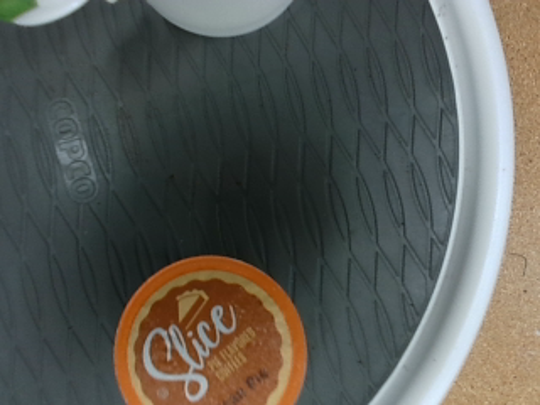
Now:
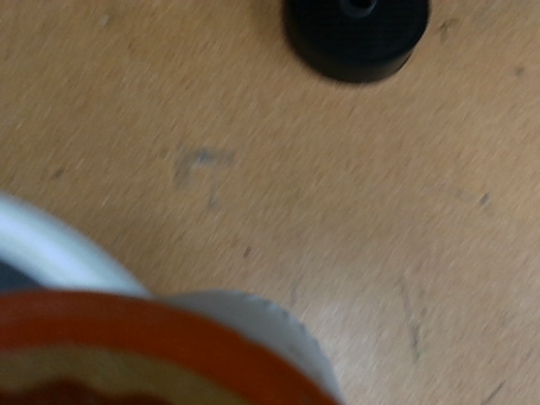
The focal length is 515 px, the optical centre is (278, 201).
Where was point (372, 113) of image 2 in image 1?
out of view
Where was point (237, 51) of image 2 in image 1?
out of view
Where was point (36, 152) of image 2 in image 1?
out of view
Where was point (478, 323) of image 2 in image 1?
out of view
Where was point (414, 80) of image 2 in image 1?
out of view
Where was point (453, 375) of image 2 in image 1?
out of view
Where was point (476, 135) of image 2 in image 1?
out of view
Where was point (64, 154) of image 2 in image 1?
out of view
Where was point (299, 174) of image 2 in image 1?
out of view
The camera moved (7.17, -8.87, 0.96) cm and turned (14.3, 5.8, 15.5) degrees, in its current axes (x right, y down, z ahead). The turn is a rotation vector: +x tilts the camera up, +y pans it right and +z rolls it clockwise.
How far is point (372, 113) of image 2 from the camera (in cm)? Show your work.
Match in image 1: out of view, so can't triangulate
Estimated depth ≈ 42.3 cm
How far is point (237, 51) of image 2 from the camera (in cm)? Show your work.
Match in image 1: out of view, so can't triangulate
Estimated depth ≈ 42.3 cm
